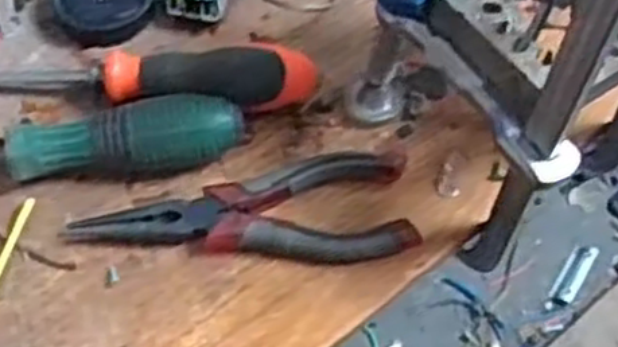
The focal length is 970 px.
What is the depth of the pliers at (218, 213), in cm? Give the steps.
Edges: (61, 232), (400, 174)
Actual size across the line of sight: about 15.9 cm
Size in the image = sqrt((400 - 61)^2 + (232 - 174)^2) = 344 px
Depth = focal length * actual size / size in the image = 970 * 15.9 / 344 = 44.8 cm
